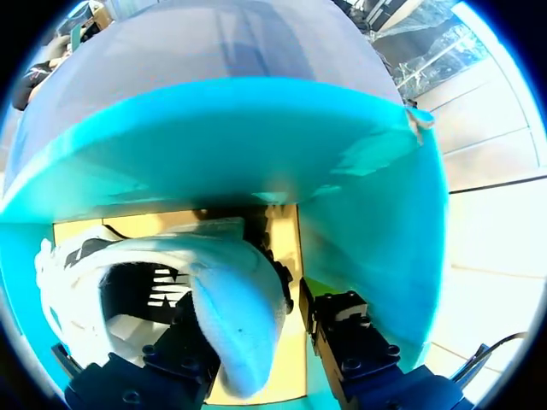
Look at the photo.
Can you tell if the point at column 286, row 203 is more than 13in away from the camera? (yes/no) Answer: No
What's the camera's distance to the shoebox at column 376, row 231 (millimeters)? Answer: 64mm
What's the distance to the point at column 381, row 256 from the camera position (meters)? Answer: 0.061m
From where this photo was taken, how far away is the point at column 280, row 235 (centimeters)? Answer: 16.3cm
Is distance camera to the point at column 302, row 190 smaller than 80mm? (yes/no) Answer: No
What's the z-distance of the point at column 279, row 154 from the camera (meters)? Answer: 0.055m
